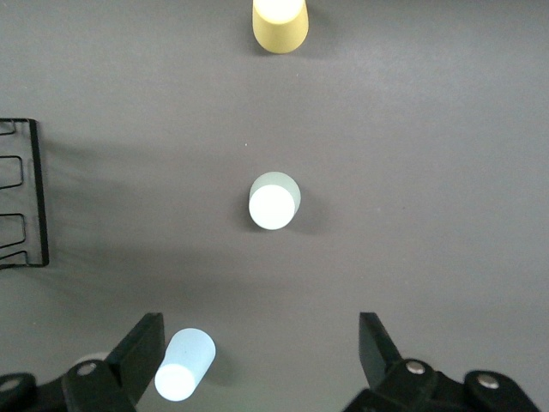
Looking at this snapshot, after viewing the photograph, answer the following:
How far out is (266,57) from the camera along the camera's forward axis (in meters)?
0.460

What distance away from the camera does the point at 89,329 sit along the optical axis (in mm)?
541

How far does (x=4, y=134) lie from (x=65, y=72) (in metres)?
0.133

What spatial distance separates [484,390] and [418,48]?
1.535ft

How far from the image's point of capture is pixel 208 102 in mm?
473

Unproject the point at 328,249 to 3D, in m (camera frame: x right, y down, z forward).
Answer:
(0.079, 0.064, 0.503)

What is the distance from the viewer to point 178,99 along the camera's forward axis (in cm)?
47.4

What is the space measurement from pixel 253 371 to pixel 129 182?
0.360 meters

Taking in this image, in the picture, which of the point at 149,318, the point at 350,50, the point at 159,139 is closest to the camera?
the point at 149,318

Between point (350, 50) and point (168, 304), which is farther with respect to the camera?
point (168, 304)

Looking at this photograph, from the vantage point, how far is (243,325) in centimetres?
52.9

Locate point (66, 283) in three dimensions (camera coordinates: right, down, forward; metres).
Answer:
(-0.338, 0.123, 0.529)

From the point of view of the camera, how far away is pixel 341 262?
1.658 feet

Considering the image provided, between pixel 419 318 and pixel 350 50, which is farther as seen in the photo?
pixel 419 318

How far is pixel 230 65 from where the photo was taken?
464 mm

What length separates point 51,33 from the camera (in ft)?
1.530

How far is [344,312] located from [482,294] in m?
0.212
